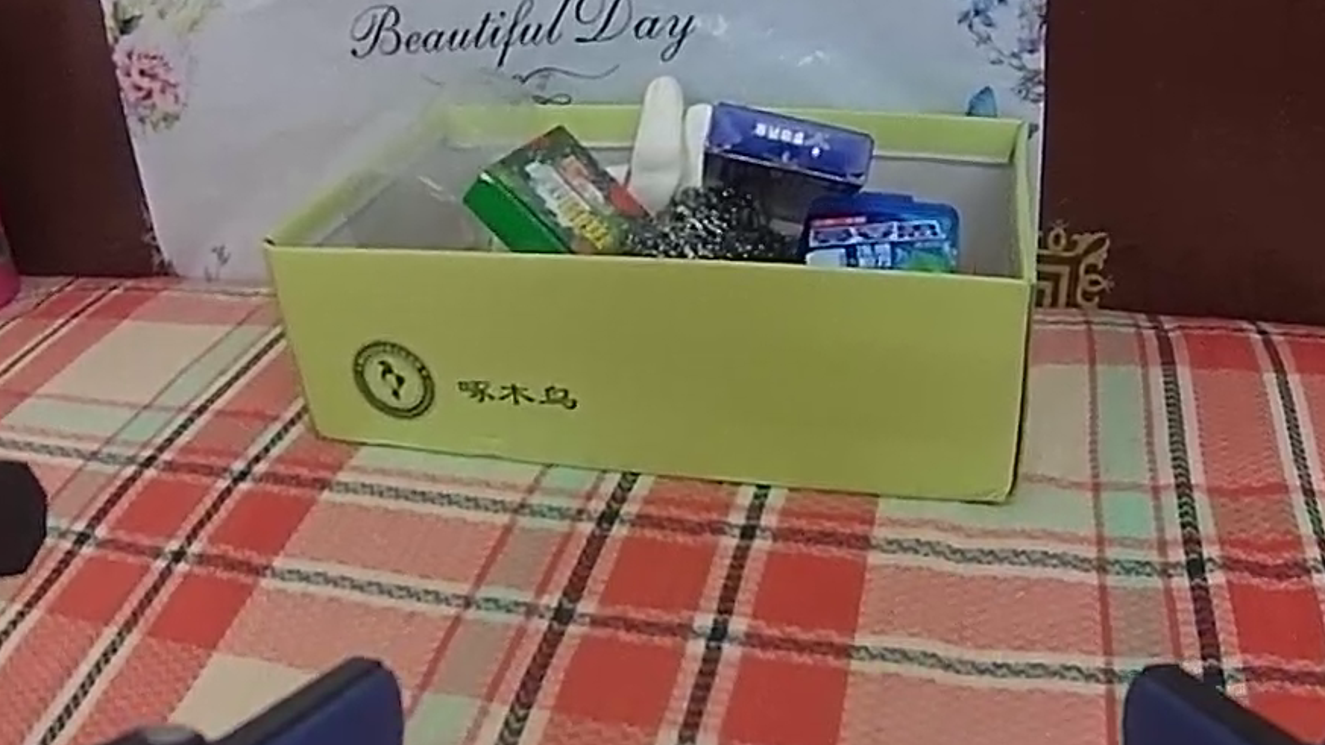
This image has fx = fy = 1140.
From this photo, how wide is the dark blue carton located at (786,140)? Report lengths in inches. 2.1 inches.
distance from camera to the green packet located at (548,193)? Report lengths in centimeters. 42.3 centimeters.
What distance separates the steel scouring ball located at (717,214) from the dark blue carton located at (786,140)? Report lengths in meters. 0.046 meters.
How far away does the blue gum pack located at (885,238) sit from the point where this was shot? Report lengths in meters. 0.379 meters.
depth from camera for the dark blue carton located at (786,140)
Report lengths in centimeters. 37.3 centimeters.
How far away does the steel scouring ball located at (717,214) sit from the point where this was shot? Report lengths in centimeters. 40.6 centimeters.
